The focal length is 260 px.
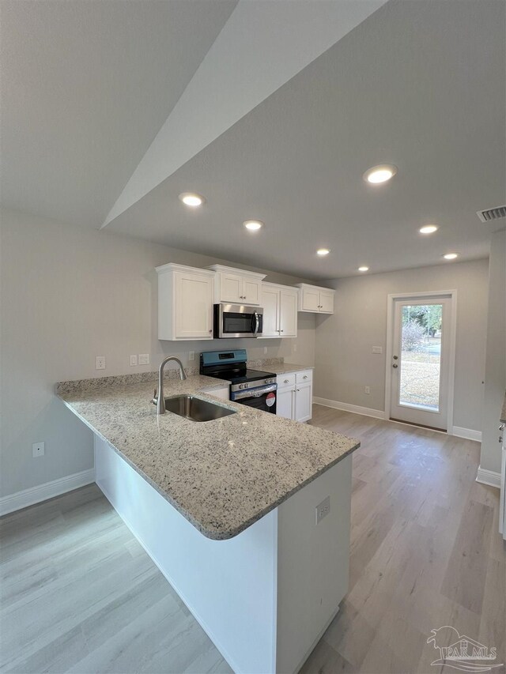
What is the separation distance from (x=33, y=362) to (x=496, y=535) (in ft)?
12.7

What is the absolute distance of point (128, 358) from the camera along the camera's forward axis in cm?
278

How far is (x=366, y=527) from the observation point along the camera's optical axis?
6.55 ft

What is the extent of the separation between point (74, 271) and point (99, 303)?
340 millimetres

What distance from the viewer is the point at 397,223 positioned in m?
2.29

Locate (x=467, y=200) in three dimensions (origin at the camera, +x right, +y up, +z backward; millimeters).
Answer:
(1531, 976, -1884)

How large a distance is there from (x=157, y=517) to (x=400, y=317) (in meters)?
4.25

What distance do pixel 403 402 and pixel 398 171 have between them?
12.3 ft

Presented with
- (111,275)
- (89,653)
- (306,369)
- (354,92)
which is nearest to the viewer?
(354,92)

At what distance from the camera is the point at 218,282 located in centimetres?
310

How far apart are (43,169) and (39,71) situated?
70 cm

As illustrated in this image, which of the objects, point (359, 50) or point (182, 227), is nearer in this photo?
point (359, 50)

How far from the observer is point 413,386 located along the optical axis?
4172 mm

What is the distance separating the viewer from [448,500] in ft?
7.56

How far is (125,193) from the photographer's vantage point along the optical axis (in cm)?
204

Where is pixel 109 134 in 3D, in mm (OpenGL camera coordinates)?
(-805, 1135, -1481)

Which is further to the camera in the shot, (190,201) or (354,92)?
(190,201)

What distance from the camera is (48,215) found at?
88.9 inches

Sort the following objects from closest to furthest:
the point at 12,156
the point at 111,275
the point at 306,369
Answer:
the point at 12,156 < the point at 111,275 < the point at 306,369

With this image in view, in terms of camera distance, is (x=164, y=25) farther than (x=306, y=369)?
No

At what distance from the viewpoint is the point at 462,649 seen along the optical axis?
1.24 m

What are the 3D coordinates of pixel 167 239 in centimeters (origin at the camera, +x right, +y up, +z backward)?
(-92, 105, -285)

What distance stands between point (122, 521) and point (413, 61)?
121 inches
